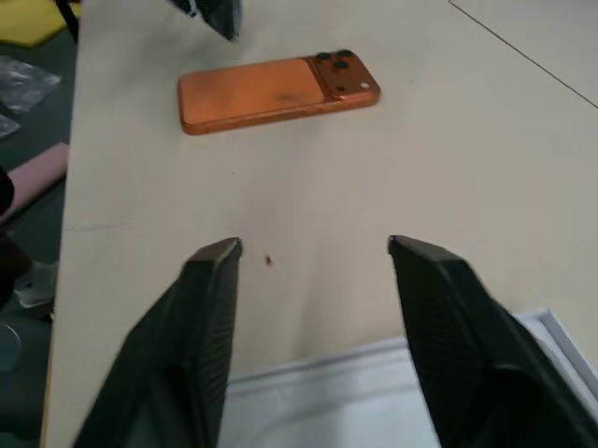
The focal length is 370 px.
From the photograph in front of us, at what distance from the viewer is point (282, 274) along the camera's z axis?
0.22m

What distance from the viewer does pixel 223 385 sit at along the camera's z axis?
2.99 inches

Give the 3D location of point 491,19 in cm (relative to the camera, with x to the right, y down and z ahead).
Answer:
(22.8, -23.7, 42.2)

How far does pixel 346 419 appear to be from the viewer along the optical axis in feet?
0.55

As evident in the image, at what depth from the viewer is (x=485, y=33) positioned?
40.1 cm

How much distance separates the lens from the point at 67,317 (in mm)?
214

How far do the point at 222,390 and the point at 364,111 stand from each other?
0.951 feet

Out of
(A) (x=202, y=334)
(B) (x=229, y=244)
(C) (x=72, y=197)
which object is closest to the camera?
(A) (x=202, y=334)

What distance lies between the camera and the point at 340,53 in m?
0.35

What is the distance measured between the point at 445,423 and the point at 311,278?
14.8 cm

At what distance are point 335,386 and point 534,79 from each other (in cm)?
33.6

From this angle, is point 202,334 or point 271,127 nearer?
point 202,334

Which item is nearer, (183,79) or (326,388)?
(326,388)

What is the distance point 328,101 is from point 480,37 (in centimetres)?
21.6

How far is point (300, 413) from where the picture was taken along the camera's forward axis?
0.17m

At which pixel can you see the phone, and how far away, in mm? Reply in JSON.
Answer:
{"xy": [271, 89], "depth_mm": 324}

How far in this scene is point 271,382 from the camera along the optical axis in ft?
0.59

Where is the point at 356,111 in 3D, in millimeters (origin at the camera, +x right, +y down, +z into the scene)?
(55, -98, 323)
